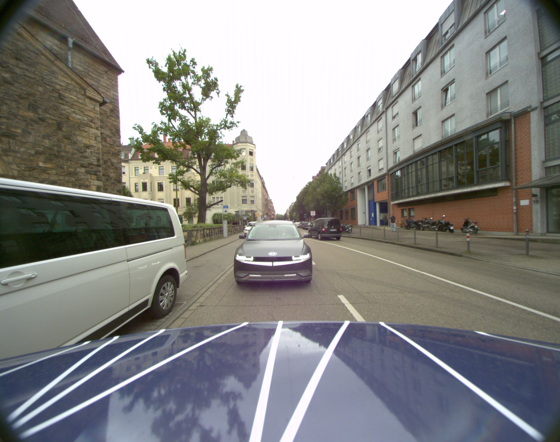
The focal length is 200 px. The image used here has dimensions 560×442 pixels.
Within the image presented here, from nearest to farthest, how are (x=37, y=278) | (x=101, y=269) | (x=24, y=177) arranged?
(x=37, y=278) → (x=101, y=269) → (x=24, y=177)

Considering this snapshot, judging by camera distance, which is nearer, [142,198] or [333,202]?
[333,202]

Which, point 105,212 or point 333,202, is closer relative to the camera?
point 105,212

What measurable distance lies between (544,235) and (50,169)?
23031mm

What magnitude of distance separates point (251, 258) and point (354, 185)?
37.0 metres

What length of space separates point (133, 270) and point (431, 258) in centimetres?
1039

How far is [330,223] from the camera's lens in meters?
14.8

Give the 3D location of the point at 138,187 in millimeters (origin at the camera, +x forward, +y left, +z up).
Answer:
(43388, 31547, 7893)

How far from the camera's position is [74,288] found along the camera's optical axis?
1.84 metres

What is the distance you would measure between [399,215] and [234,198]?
104 ft

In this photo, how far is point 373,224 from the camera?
31.4 metres

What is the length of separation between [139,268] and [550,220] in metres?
18.7

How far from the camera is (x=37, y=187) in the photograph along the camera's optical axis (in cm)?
671

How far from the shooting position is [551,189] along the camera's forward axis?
34.4 feet

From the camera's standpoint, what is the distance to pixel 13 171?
6.26 metres

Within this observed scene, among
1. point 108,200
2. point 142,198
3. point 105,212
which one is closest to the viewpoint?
point 105,212

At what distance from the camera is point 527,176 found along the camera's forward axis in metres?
11.2

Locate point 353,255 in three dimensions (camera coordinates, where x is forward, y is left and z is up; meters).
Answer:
(9.52, -3.48, -1.58)

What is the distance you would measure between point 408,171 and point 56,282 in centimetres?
2441

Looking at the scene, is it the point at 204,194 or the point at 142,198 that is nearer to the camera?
the point at 204,194

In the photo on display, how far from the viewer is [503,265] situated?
681 cm

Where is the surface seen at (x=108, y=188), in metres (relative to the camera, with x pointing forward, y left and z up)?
(11.14, 9.80, 1.96)

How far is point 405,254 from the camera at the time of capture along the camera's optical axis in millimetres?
9451
